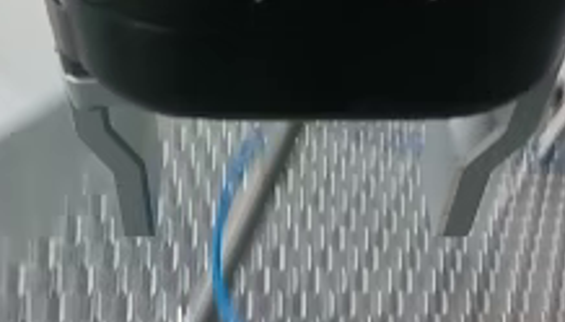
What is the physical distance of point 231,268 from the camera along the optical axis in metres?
0.301

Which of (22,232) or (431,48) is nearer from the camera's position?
(431,48)

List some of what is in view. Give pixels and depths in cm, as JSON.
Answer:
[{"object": "upright metal post", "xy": [234, 253], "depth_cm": 29.7}]

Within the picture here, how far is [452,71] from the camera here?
3.51 inches

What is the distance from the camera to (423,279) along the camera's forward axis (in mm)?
412

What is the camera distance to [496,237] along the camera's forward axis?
1.550 ft

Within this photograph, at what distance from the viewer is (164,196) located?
380 mm

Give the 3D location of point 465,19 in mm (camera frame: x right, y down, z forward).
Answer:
(19, -15, 84)

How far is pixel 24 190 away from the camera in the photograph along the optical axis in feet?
1.135

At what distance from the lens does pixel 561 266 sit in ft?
1.557

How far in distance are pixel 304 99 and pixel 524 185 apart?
474 millimetres

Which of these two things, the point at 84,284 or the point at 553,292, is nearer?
the point at 84,284

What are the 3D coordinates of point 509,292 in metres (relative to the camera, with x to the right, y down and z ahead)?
(0.122, 0.071, 0.433)

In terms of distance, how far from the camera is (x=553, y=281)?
45.8 cm

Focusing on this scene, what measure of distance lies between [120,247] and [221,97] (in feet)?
0.865

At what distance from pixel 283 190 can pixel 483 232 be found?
0.128 meters

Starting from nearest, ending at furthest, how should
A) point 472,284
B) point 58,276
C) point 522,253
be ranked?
point 58,276
point 472,284
point 522,253

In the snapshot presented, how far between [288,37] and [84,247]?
0.269 metres
